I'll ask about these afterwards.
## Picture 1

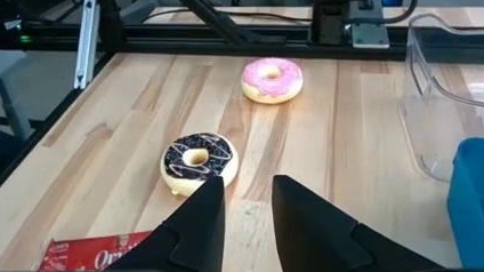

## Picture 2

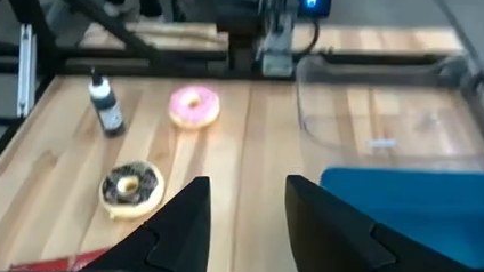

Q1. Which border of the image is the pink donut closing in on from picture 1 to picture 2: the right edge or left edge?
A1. left edge

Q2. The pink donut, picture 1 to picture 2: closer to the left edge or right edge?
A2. left edge

